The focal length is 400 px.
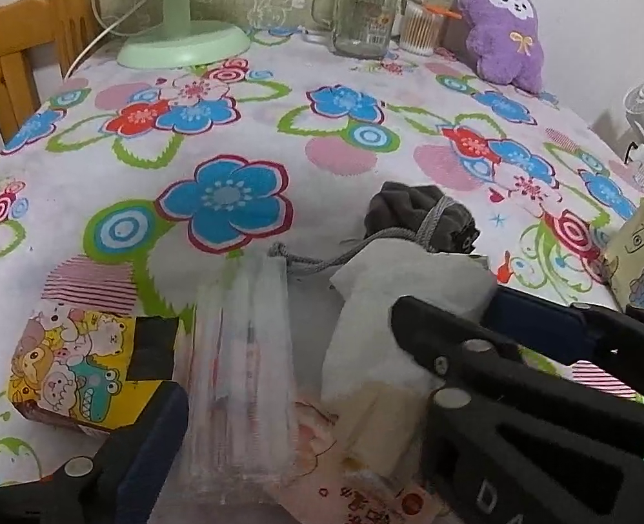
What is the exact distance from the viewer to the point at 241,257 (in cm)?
19.9

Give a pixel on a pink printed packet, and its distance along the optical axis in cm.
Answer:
(365,510), 12.1 cm

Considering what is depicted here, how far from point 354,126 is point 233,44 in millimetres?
226

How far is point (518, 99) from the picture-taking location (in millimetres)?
461

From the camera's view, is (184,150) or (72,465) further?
(184,150)

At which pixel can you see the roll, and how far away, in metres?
(371, 311), 0.152 metres

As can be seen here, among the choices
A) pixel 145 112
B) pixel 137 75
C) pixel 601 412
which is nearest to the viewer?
pixel 601 412

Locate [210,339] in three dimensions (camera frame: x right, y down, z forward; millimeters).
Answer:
(-43, 30, 148)

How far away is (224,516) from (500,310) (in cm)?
12.6

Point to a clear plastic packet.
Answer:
(242, 368)

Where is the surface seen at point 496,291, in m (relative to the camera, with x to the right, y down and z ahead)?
(0.064, 0.010, 0.135)

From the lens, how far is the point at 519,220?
264mm

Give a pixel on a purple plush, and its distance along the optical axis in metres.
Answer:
(501,26), 0.455 metres

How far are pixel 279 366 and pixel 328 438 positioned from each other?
3.3cm

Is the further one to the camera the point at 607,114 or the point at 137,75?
the point at 607,114

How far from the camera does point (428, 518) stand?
123 mm

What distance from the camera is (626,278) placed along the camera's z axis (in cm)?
21.0

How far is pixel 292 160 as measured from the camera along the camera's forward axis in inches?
10.82

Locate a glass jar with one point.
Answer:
(365, 6)

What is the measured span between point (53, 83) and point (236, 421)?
662 millimetres

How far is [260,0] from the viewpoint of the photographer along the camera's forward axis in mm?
502

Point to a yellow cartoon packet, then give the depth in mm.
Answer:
(75, 368), 125 mm

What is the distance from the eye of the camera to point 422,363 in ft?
0.366
